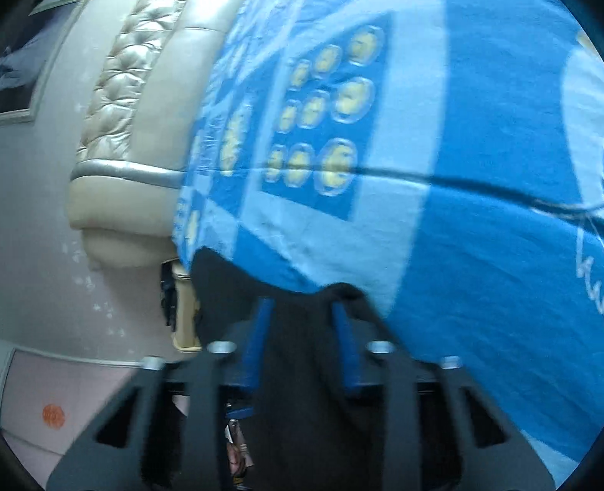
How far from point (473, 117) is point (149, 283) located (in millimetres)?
1545

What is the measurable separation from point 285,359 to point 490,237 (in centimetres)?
13.6

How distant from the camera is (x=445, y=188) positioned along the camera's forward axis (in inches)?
3.63

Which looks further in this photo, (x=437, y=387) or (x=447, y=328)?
(x=447, y=328)

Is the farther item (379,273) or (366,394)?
(379,273)

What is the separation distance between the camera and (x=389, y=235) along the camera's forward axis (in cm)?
11.8

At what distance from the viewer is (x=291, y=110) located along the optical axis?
21.4 cm

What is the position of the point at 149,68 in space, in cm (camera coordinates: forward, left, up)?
(58.8, 61.2, 70.9)

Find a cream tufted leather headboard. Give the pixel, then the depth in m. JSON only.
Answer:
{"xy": [121, 110], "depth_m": 0.619}

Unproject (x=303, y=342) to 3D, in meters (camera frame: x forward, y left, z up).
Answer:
(0.144, -0.001, -0.063)

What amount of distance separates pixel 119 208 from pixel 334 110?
3.157ft

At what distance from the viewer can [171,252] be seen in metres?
0.956

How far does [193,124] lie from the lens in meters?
0.740

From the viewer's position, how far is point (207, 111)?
65.5 cm

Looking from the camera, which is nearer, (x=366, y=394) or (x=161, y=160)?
(x=366, y=394)

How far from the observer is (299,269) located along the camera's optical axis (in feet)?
0.598

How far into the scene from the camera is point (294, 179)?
0.655 feet

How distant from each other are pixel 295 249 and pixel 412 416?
0.155 m
